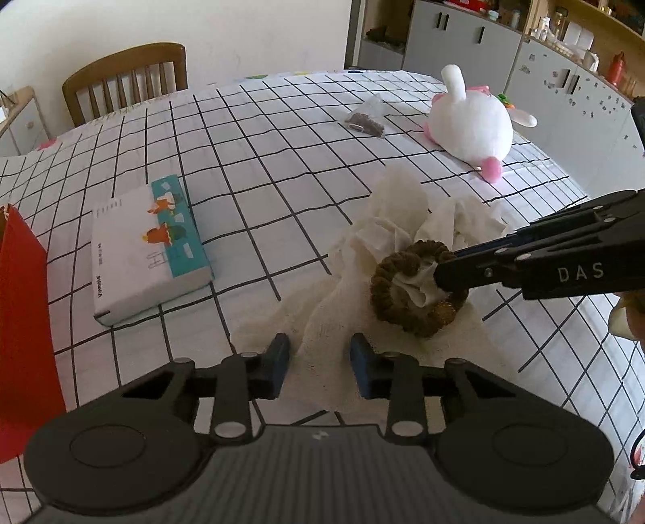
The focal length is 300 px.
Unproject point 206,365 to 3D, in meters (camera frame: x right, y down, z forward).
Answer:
(-0.065, 0.056, 0.160)

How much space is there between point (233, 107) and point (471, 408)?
1.374ft

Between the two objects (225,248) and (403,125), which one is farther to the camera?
(403,125)

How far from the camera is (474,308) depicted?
7.03 inches

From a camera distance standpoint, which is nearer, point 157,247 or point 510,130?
point 157,247

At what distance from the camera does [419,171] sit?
0.969ft

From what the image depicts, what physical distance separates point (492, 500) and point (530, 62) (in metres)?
2.224

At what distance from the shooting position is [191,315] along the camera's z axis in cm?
17.8

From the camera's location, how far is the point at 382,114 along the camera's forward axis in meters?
0.374

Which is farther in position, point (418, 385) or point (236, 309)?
point (236, 309)

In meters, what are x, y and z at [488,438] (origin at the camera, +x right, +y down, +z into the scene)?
(0.037, 0.037, 0.051)

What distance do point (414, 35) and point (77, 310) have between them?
2781 millimetres

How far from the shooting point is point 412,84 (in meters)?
0.487

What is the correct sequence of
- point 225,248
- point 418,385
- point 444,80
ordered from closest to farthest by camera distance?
point 418,385 < point 225,248 < point 444,80

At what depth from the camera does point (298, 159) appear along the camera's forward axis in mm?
287

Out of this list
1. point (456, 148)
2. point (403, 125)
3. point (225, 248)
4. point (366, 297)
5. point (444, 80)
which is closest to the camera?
point (366, 297)

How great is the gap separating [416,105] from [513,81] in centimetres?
179.8

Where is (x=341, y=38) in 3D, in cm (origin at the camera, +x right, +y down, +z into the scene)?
(9.6, -101.6, 104.7)

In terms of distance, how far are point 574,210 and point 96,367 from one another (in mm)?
325

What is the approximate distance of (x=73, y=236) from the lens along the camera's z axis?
20.9 cm

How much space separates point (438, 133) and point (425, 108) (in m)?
0.150

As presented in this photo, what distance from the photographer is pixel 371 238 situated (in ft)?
0.625

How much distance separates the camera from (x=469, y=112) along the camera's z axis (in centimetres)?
26.7
